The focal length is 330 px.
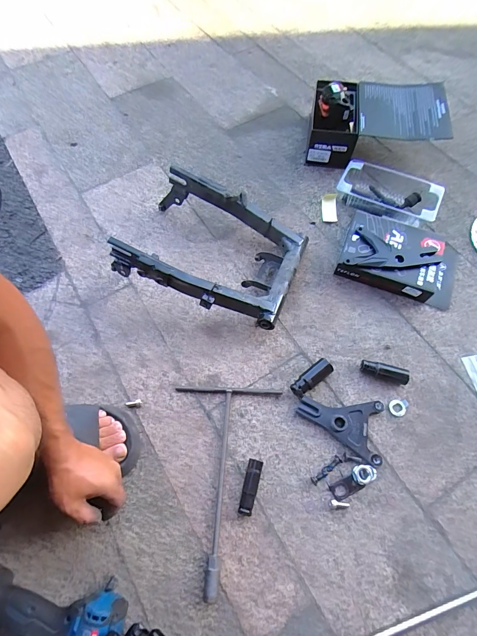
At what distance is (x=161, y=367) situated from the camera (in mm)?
572

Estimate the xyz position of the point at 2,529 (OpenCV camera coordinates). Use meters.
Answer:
(-0.341, 0.305, 0.471)

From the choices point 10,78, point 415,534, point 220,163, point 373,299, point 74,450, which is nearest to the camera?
point 74,450

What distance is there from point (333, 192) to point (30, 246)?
25.83 inches

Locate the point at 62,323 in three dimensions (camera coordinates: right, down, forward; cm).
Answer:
(-32.8, 1.0, 60.6)

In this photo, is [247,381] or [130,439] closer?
[130,439]

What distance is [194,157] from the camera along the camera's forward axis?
30.83 inches

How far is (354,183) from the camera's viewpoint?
28.08 inches

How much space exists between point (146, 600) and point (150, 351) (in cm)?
35.3

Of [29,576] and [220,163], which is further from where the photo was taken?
[220,163]

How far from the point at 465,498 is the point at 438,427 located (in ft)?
0.332

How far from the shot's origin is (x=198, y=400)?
1.795 feet

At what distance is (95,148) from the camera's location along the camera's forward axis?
2.532 ft

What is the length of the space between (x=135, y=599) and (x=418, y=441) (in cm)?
46.6

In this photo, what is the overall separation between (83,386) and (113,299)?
0.168 meters

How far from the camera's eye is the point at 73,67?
899 millimetres

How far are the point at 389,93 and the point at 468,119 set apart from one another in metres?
0.251

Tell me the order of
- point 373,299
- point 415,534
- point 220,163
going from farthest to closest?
point 220,163 > point 373,299 > point 415,534

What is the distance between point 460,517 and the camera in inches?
18.51

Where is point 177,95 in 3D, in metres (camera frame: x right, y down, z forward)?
(-0.162, -0.594, 0.870)

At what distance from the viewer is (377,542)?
46.2 centimetres

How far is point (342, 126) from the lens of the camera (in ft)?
2.302

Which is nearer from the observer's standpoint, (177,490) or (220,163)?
(177,490)
